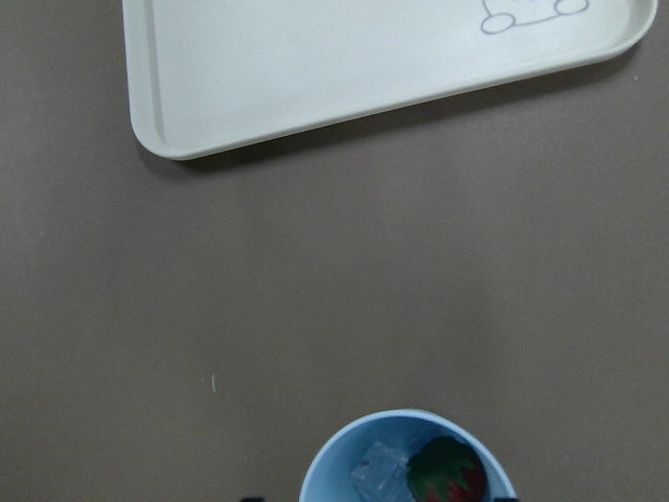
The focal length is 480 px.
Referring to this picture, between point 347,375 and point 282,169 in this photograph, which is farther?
point 282,169

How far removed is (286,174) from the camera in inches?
11.33

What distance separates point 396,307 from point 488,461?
88 millimetres

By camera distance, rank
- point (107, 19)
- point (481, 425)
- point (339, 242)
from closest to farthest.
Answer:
point (481, 425) < point (339, 242) < point (107, 19)

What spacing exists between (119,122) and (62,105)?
0.159 feet

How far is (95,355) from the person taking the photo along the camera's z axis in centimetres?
28.9

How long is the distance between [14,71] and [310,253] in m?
0.26

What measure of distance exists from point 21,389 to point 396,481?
0.759 feet

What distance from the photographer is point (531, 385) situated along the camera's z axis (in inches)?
9.51

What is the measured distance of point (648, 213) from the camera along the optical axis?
0.809 feet

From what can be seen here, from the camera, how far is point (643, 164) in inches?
9.90

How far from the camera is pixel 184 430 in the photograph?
0.27m

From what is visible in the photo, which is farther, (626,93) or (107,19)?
(107,19)

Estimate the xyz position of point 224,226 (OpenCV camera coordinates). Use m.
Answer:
(-0.067, -0.014, 0.289)

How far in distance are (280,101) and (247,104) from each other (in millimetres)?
22

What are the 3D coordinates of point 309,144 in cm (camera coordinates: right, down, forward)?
(-1.5, -6.2, 28.9)

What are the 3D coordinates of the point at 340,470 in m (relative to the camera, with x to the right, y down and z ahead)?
(0.002, 0.093, 0.204)

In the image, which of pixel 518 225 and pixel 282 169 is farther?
pixel 282 169

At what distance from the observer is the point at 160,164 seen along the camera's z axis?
0.30 metres

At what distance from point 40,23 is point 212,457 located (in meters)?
0.32

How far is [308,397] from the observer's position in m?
0.26

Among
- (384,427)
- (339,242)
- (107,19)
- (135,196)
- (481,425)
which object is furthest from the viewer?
(107,19)

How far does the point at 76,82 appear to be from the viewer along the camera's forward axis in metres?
0.33
